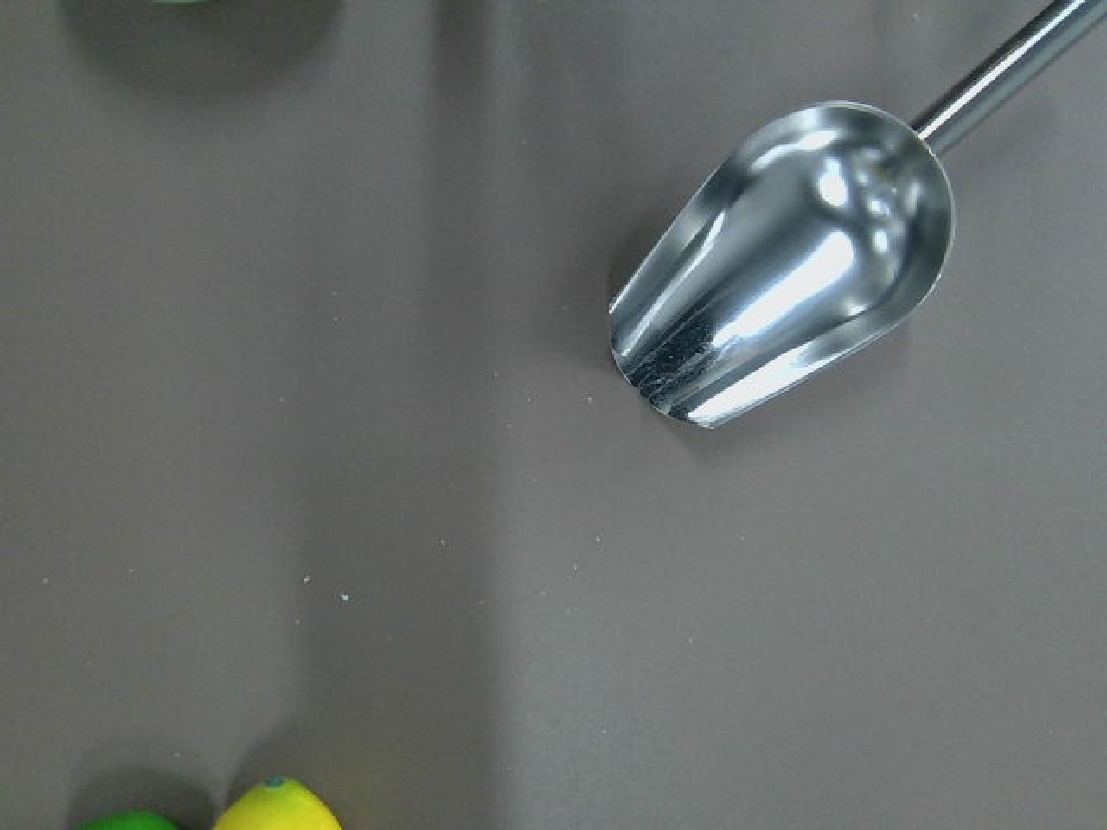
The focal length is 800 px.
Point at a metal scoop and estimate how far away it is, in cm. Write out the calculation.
Position in the image: (817, 237)
Opposite edges: (791, 115), (942, 265)
Apparent span = sqrt((942 - 791)^2 + (265 - 115)^2) = 213 px
True span ≈ 8.7 cm
Distance = focal length * true span / apparent span = 800 * 8.7 / 213 = 32.7 cm
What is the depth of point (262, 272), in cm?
37.0
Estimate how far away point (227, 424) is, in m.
0.37
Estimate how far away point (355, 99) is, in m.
0.37
